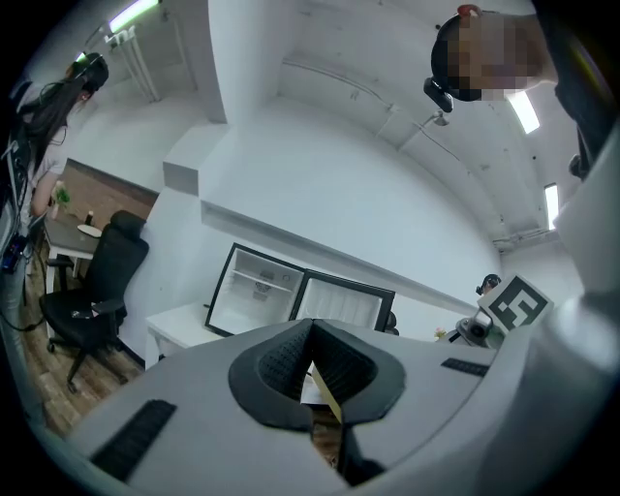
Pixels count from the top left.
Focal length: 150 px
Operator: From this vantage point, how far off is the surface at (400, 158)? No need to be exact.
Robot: 1529 millimetres
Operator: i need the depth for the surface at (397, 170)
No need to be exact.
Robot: 1458 millimetres
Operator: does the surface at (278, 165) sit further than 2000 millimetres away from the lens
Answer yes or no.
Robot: No
